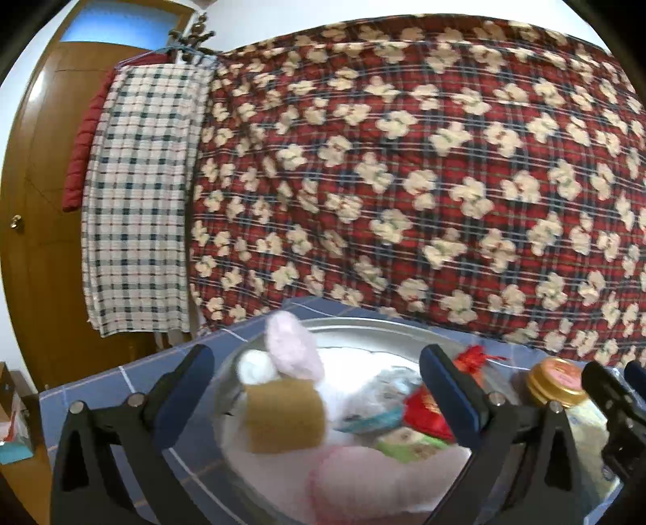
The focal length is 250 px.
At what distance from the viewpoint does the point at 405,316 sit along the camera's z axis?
48.2 centimetres

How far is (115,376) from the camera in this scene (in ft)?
0.68

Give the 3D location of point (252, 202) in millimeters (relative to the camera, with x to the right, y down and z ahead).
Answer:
(-176, -208, 655)

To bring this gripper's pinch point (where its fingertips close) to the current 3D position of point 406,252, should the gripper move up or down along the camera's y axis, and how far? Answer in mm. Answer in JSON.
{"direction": "up", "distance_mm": 80}

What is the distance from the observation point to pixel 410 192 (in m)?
0.40

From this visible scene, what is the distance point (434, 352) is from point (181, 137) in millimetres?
875

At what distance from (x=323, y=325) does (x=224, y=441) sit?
0.18 metres

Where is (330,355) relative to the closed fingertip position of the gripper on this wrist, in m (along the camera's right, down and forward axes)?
(0.019, 0.067, 0.174)

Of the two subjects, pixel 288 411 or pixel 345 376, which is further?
pixel 345 376

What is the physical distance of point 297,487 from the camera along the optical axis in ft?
0.41

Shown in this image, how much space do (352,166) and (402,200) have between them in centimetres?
12.5

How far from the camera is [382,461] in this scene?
0.11 meters

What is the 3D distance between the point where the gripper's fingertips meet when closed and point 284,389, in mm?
90

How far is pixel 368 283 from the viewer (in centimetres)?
51.1

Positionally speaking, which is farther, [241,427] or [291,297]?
[291,297]

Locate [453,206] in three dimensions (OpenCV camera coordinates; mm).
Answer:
(238, -120, 367)

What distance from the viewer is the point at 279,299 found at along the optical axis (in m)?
0.65

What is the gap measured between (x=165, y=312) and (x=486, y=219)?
93.0 centimetres

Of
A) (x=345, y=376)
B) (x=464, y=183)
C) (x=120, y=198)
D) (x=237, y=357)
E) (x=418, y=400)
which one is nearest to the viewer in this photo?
(x=418, y=400)

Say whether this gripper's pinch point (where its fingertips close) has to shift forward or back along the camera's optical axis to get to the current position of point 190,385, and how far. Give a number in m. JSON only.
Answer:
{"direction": "back", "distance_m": 0.044}

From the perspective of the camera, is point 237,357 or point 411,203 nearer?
point 237,357

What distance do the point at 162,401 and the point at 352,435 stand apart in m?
0.18

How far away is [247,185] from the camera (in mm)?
656

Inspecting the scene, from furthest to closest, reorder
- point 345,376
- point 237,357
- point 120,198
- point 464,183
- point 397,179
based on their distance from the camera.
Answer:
point 120,198 → point 397,179 → point 464,183 → point 345,376 → point 237,357

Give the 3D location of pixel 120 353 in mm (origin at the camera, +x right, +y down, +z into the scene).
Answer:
(-761, 298, 702)

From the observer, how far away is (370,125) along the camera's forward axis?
0.41 meters

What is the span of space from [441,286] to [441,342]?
0.594ft
